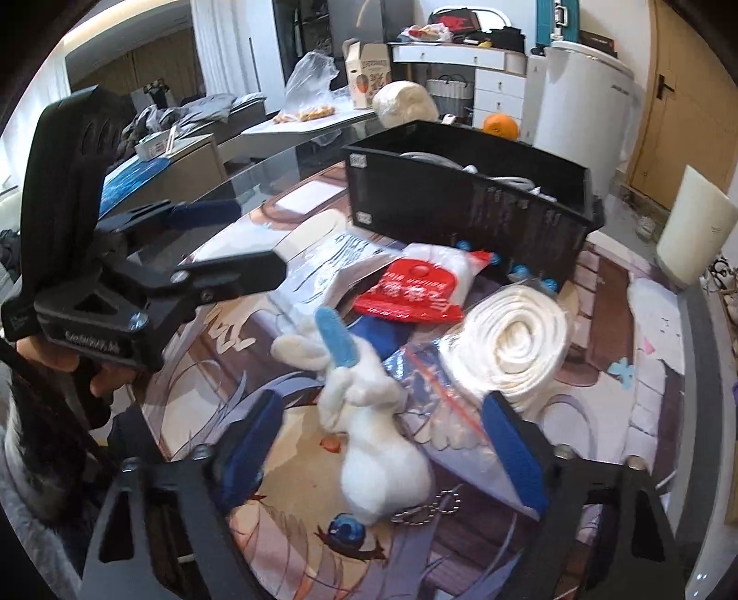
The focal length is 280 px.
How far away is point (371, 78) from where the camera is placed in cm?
88.4

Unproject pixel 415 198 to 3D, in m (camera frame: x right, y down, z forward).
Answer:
(0.022, -0.082, 0.178)

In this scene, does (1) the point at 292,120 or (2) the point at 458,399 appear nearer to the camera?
(2) the point at 458,399

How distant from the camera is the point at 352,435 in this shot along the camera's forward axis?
0.370ft

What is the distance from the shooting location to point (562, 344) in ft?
0.428

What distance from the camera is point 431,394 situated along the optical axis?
142 millimetres

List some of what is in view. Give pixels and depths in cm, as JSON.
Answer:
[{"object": "white plush", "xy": [383, 443], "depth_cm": 10.7}, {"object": "printed mat", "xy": [614, 397], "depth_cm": 12.8}, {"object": "white coil", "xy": [521, 342], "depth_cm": 14.0}, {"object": "black box", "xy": [466, 203], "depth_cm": 15.9}, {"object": "red pouch", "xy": [411, 296], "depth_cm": 14.8}]

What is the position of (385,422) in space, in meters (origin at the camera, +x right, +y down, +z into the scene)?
(0.001, 0.044, 0.117)

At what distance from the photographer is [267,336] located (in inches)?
6.66

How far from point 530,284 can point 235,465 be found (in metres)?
0.183

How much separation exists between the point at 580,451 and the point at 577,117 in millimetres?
392

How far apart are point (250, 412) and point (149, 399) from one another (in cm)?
12.9

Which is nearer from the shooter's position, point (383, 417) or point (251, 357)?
point (383, 417)

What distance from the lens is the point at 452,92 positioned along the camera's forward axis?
147.7 centimetres

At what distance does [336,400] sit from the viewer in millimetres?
119

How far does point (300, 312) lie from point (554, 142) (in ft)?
1.335

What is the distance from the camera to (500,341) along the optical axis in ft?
0.470

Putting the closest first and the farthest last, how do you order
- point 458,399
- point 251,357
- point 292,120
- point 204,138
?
point 458,399, point 251,357, point 204,138, point 292,120
